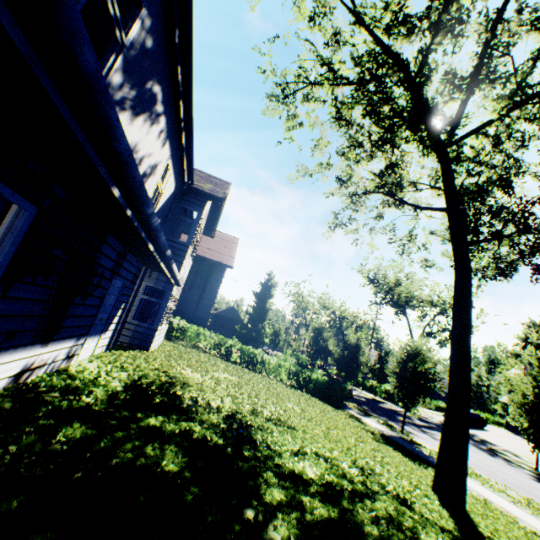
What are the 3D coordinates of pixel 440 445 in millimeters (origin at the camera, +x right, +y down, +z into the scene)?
(5343, 5528, 8484)

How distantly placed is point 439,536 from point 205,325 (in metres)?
20.2

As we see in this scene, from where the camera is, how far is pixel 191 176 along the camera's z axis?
1030cm

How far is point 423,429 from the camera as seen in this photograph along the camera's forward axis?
22.0 metres

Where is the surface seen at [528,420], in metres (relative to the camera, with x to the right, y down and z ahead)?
(10.39, 6.05, 10.85)

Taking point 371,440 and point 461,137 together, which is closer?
point 461,137

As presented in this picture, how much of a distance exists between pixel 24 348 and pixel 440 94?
1415 cm

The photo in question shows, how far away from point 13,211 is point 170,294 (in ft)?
24.8

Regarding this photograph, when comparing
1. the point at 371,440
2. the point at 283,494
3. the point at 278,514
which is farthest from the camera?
the point at 371,440

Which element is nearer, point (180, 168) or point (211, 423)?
point (211, 423)

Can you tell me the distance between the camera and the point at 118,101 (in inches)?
171

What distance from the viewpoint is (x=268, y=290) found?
153ft

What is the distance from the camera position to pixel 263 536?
3025 mm

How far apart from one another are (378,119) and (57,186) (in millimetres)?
11719

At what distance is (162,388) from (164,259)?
337cm

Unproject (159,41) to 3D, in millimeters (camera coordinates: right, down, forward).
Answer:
(-2034, -4184, 4949)

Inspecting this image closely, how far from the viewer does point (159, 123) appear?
20.8 feet

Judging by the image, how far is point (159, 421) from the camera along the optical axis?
4.92 metres

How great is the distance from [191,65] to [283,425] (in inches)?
369

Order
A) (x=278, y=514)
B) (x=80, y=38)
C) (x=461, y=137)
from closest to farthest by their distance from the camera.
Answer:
(x=80, y=38) → (x=278, y=514) → (x=461, y=137)

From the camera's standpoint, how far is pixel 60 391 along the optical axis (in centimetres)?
450

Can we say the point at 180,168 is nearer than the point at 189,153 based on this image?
No

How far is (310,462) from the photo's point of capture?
5688 mm
